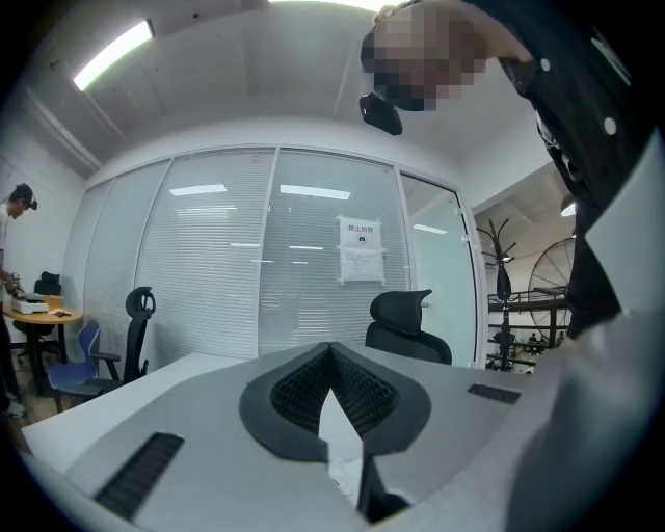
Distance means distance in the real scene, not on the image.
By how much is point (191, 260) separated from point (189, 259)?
2.0 centimetres

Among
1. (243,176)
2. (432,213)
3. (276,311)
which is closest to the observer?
(276,311)

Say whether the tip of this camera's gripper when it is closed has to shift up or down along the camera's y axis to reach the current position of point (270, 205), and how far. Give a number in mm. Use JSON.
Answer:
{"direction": "up", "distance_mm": 478}

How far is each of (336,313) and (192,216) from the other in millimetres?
1241

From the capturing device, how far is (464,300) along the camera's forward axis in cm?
129.4

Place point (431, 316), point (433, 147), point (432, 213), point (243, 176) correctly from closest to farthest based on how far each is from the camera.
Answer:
1. point (243, 176)
2. point (431, 316)
3. point (432, 213)
4. point (433, 147)

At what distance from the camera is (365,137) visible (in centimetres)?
133.0

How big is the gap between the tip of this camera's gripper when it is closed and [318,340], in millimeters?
926

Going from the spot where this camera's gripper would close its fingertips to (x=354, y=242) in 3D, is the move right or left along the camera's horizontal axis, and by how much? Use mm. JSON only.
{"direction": "right", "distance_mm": 161}

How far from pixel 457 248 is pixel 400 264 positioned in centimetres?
84.8

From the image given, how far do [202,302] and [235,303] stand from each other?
0.24 meters

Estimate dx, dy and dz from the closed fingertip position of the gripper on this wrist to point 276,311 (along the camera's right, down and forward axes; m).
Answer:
(-0.338, 0.227, 0.806)

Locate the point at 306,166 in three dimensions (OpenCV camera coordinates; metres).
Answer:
(-0.199, -0.802, 1.140)

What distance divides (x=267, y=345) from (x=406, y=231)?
4.300 ft

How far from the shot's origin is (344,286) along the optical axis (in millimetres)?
1020

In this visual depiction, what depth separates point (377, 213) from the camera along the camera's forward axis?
1.18 m

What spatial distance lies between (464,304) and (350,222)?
1428 millimetres

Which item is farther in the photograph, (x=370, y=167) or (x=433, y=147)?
(x=433, y=147)

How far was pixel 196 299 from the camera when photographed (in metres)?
0.82

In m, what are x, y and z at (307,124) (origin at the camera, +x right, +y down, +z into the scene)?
(-0.233, -1.406, 1.235)

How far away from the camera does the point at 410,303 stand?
0.47 meters

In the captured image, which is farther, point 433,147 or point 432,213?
point 433,147

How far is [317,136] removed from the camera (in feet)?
4.00

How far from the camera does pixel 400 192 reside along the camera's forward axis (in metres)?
1.26

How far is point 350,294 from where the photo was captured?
40.11 inches

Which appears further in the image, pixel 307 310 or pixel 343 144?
pixel 343 144

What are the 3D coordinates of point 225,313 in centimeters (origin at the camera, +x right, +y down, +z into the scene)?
(-64.9, 29.7, 84.8)
